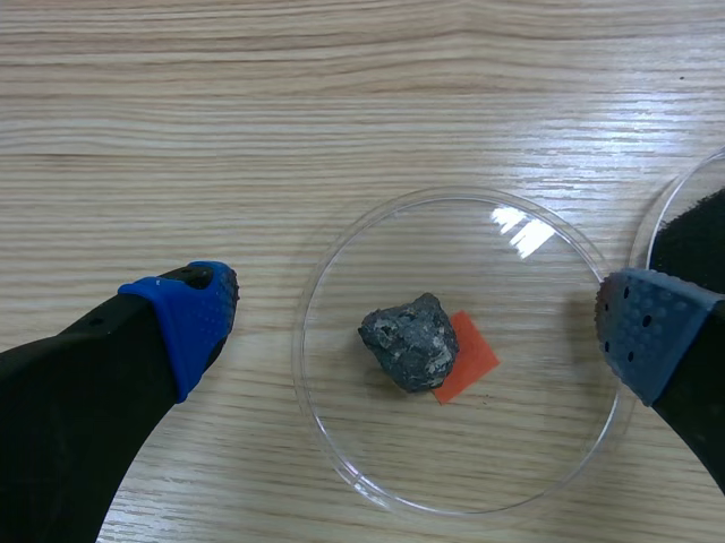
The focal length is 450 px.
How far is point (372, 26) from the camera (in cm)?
14.3
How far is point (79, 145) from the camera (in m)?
0.15
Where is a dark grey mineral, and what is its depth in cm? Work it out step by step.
Position in the image: (411, 336)
Edges: (394, 307), (434, 387)
Size in pixels = √((434 − 394)² + (387 − 307)²) = 89 px
True size ≈ 2.4 cm
Depth = focal length × true size / size in pixels = 450 × 2.4 / 89 = 12.1 cm
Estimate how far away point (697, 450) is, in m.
0.08
